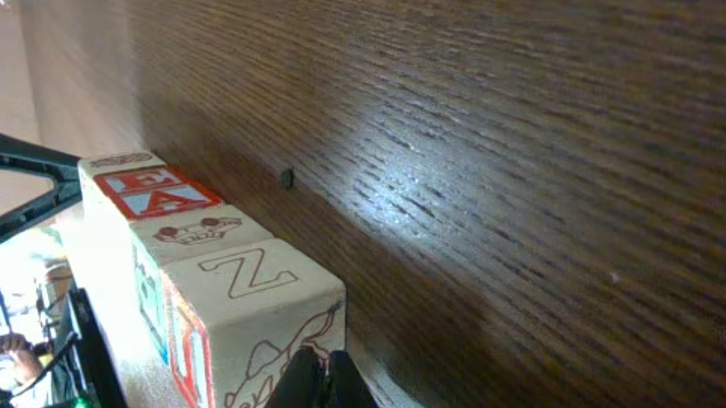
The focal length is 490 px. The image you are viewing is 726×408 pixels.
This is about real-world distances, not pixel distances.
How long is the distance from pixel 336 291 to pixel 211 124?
7.5 cm

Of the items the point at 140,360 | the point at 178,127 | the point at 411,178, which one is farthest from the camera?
the point at 140,360

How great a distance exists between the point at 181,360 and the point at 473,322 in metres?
0.063

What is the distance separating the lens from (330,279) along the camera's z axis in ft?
0.332

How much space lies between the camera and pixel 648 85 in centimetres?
5.0

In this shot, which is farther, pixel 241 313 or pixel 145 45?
pixel 145 45

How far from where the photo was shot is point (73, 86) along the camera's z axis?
378 mm

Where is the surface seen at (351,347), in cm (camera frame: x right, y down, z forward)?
(-0.3, 3.0, 10.4)

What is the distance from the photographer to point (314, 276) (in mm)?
103

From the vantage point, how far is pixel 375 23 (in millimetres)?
80

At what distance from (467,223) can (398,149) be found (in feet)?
0.057

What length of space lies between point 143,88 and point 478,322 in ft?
0.603

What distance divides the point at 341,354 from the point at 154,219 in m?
0.070

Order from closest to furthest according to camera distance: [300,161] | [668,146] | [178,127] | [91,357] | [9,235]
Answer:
[668,146], [300,161], [178,127], [9,235], [91,357]

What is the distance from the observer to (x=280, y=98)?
0.110 metres

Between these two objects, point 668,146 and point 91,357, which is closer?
point 668,146

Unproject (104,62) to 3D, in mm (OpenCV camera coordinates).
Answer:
(-147, -81, 263)

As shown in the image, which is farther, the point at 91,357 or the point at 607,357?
the point at 91,357

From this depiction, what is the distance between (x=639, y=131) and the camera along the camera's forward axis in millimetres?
52

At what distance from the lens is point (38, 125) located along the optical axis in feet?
2.469

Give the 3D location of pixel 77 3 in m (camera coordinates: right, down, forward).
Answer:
(-0.189, -0.133, 0.303)

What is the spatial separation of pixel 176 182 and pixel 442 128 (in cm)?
11.7

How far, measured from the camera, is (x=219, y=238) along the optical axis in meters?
0.119
